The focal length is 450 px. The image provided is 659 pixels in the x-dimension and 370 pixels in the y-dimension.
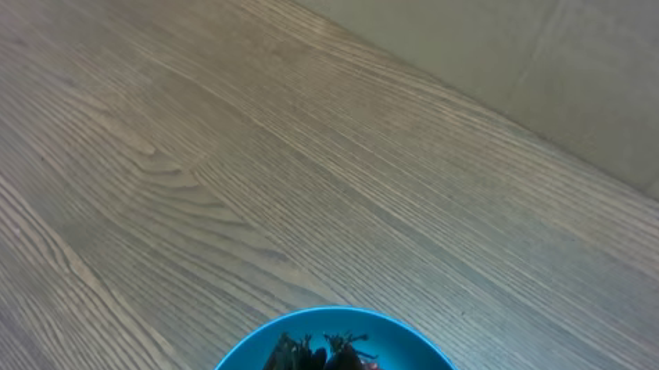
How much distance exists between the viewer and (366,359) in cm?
30.4

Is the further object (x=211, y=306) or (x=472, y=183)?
(x=472, y=183)

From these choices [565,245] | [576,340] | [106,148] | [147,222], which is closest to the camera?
[576,340]

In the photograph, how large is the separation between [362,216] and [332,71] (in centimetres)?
18.3

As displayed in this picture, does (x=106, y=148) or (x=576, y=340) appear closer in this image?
(x=576, y=340)

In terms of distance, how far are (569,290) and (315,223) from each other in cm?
22.2

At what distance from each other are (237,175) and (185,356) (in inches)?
6.81

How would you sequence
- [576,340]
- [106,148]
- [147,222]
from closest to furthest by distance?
[576,340] < [147,222] < [106,148]

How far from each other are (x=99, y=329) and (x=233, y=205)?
0.507ft

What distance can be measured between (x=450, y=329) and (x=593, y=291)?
0.12 meters

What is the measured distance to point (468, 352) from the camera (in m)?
0.35

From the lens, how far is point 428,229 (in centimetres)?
40.3

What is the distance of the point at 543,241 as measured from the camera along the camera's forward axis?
39.3cm

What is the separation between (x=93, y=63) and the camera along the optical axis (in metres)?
0.53

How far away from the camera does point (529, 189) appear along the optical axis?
0.42m

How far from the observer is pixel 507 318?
0.36 metres

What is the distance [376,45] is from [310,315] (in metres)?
0.35

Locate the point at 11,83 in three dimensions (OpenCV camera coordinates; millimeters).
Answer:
(-370, -118, 521)

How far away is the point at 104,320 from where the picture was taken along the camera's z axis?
0.37 meters

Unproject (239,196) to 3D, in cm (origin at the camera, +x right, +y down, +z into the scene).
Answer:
(-8.6, 1.1, 43.0)

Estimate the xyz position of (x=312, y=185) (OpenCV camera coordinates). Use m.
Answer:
(-0.016, 0.000, 0.432)

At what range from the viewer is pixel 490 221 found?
0.41 meters
